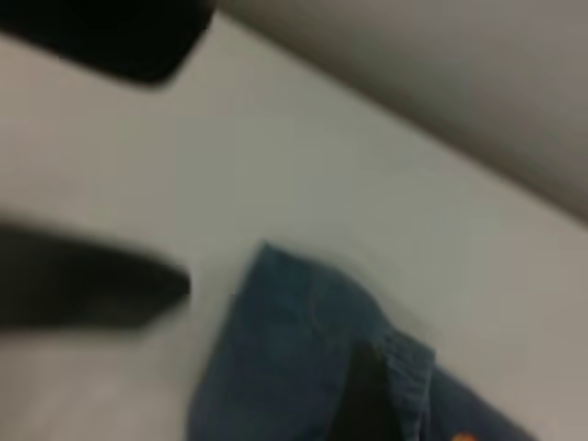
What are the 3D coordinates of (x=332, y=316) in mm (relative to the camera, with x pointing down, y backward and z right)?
(86, -528, 41)

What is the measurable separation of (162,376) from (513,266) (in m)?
0.349

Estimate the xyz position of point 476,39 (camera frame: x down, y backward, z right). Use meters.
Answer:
(-0.193, -0.582, 0.193)

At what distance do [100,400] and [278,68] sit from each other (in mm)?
391

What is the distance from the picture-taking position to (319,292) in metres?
0.534

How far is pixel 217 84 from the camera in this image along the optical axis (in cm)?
62.4

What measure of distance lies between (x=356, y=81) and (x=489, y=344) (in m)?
0.332

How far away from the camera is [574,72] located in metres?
0.553

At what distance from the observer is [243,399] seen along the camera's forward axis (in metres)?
0.505

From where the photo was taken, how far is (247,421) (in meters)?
0.499

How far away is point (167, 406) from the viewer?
1.679 ft

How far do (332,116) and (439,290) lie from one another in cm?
21.7

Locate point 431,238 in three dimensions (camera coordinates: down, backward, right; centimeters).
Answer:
(1.3, -55.3, 14.0)

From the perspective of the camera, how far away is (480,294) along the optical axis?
0.533 metres

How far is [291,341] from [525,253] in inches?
9.55

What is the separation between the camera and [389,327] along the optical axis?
524 millimetres

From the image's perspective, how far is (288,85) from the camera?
0.620 metres

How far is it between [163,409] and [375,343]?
0.202 metres
